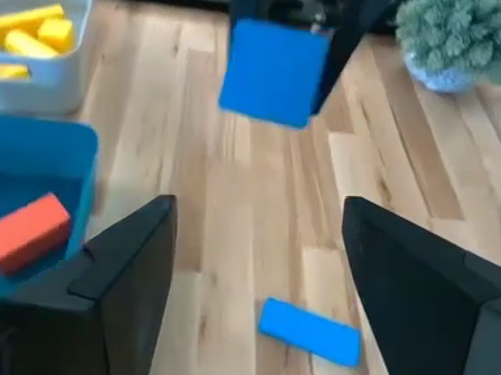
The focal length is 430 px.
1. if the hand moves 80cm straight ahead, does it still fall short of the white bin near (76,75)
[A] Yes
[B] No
[B]
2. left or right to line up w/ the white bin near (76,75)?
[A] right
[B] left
[B]
